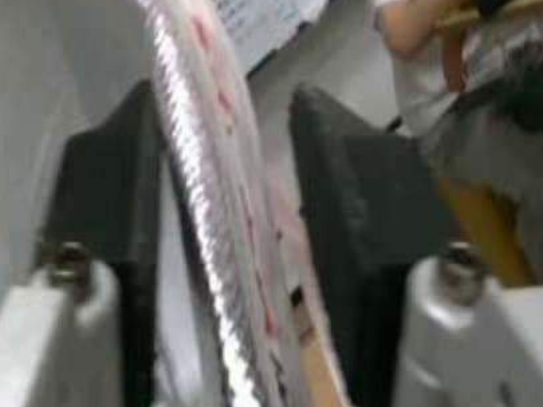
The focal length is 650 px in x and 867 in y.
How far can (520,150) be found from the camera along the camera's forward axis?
5.468ft

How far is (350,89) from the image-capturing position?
9.823 feet

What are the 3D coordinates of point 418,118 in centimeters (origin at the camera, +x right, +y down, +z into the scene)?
(39.2, -17.7, 183.3)

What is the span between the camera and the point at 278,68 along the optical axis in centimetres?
289.6

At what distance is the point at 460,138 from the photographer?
174.6cm

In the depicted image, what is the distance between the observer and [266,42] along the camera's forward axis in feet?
8.526

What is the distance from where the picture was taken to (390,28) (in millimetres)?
1524

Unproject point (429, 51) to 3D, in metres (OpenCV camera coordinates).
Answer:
(0.403, -0.298, 1.739)

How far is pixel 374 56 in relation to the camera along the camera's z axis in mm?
3022

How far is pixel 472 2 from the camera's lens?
4.345 ft

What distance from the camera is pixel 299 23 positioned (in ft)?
8.643
